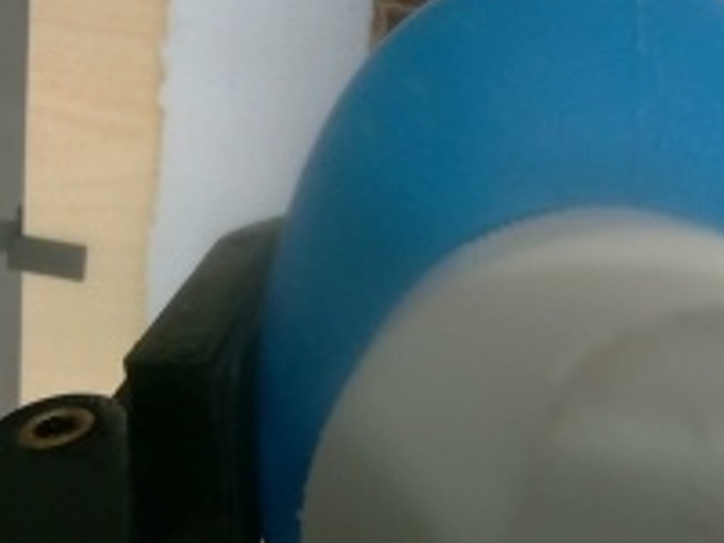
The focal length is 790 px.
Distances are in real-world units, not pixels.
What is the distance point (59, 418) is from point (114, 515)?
19 millimetres

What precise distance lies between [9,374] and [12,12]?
52.0 cm

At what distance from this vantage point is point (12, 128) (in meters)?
1.151

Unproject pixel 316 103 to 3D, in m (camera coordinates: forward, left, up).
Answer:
(0.429, 0.024, 0.092)

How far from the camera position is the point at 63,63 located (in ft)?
1.494

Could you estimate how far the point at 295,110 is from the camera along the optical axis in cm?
43.0

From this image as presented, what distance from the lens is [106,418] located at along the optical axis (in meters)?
0.086

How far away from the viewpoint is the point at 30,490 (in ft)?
0.250

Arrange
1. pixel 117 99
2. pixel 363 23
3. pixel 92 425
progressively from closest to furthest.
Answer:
pixel 92 425
pixel 363 23
pixel 117 99

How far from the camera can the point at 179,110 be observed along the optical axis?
1.444 ft

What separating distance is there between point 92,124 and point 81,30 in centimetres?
5.3

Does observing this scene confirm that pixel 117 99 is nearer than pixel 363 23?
No

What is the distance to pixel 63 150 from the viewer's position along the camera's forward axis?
1.526 ft

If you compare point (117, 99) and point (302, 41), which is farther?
point (117, 99)

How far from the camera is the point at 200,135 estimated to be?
0.440 m

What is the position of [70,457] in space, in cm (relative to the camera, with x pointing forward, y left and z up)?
(8.0, 2.8, -1.8)

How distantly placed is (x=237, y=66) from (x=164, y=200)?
0.281 ft
